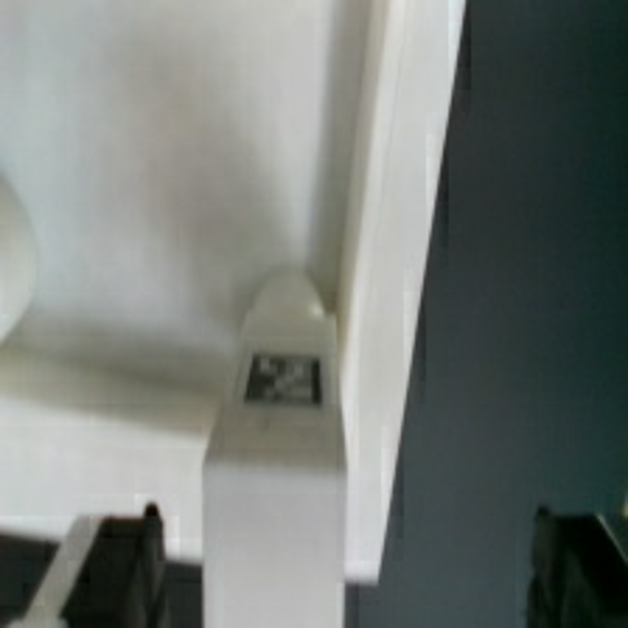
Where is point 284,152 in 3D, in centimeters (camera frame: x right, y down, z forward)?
(-1.3, -3.4, 17.3)

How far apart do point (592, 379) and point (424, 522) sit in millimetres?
93

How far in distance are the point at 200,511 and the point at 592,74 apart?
19.4cm

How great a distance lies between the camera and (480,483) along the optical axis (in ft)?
0.719

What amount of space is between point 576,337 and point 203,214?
0.177m

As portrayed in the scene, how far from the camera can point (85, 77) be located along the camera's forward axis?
0.157 metres

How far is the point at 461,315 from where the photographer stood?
203 millimetres

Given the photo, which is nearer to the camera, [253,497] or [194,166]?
[253,497]

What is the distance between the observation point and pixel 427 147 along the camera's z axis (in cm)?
15.6

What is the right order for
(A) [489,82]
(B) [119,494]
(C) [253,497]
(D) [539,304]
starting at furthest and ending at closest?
(D) [539,304]
(A) [489,82]
(B) [119,494]
(C) [253,497]

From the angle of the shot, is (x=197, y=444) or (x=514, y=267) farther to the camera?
(x=514, y=267)

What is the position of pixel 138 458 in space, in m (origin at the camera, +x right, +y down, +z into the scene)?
(-0.064, 0.030, 0.157)

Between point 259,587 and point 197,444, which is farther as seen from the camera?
point 197,444

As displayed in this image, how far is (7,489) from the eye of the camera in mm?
151

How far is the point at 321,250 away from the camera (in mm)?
181

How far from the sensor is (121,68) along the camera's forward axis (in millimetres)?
158

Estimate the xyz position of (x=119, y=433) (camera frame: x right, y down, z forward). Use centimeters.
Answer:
(-6.9, 2.4, 15.5)

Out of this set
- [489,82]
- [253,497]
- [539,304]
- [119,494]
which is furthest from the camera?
[539,304]

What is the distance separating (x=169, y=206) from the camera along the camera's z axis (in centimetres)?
16.9

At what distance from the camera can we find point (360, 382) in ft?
0.546

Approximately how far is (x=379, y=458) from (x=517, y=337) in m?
0.083

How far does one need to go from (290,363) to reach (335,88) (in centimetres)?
7.5

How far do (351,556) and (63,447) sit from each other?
0.355 ft
